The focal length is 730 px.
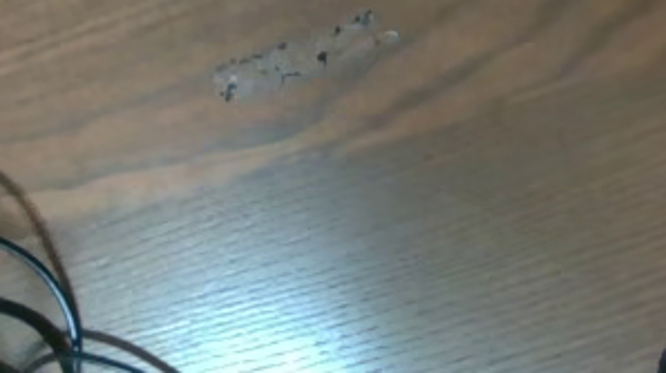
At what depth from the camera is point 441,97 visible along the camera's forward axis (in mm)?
316

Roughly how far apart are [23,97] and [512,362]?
252 mm

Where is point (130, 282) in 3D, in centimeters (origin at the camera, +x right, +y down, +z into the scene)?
(-9.5, 4.5, 33.3)

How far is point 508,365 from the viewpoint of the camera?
0.34 metres

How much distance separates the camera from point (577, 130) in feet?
1.04

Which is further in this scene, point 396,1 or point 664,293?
point 664,293

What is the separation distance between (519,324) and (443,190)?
0.07 meters

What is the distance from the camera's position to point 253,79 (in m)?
0.31

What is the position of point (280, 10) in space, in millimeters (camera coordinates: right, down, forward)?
(-23, -76, 308)

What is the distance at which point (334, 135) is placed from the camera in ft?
1.05

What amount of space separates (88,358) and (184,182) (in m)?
0.10

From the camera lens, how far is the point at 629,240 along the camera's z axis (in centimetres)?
32.8

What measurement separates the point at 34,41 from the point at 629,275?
0.28 meters

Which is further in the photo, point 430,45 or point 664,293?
point 664,293

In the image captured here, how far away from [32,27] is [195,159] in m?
0.09

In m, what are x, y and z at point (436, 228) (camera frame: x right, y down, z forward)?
(0.045, 0.018, 0.327)

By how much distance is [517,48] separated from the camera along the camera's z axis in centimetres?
31.1

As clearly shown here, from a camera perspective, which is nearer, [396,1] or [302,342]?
[396,1]

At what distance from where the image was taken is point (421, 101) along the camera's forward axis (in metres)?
0.32

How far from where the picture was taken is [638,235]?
1.075ft

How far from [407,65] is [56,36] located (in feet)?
0.51
